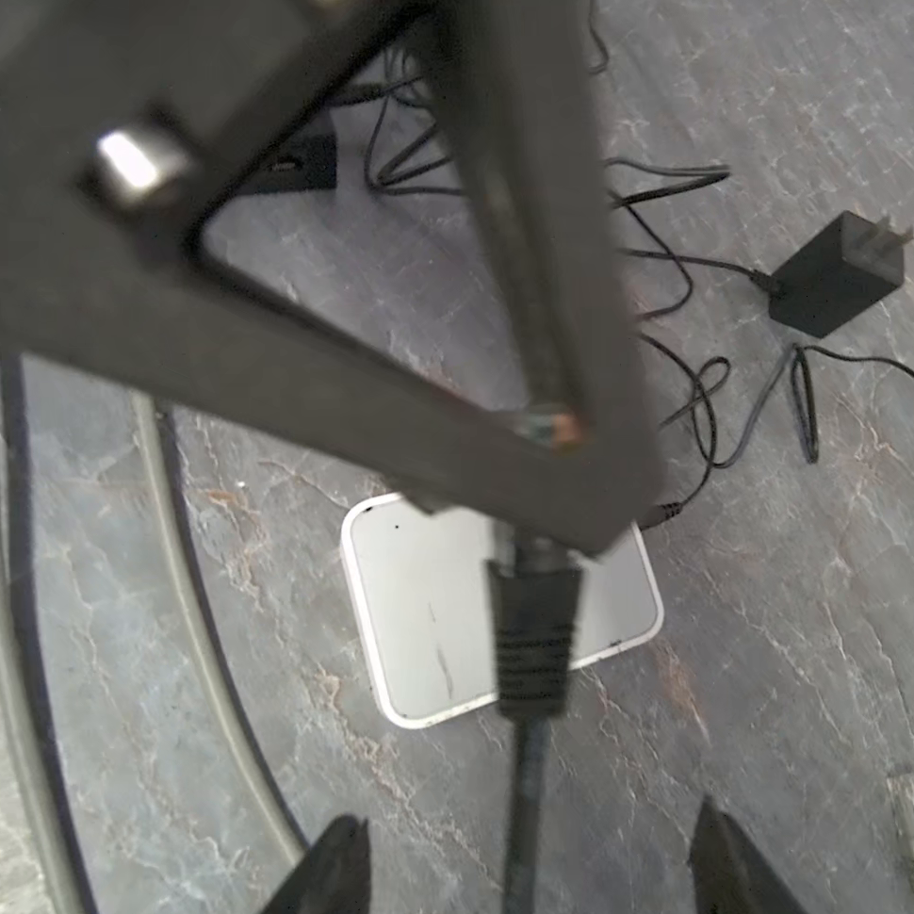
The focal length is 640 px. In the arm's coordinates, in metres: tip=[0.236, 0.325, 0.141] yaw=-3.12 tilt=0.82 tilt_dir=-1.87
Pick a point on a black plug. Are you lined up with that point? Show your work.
Black plug: pixel (533, 631)
Going straight down, the gripper lands at: (401, 768)
Offset right in the picture ≈ -0.003 m
Offset up in the picture ≈ 0.028 m
Picture right, in the arm's axes = (cos(yaw), sin(yaw)) = (cos(-3.12), sin(-3.12)) = (-1.000, -0.022)
Picture up, in the arm's axes = (-sin(yaw), cos(yaw)) = (0.022, -1.000)
Move = offset right × picture right + offset up × picture up = -0.003 × (-1.000, -0.022) + 0.028 × (0.022, -1.000) = (0.004, -0.028) m
Target = tip + move = (0.236, 0.325) + (0.004, -0.028) = (0.240, 0.297) m
Distance to move = √(0.004² + (-0.028)²) = 0.028 m
Lined up (within 0.02 m)? 0.028 ≥ 0.02, so no
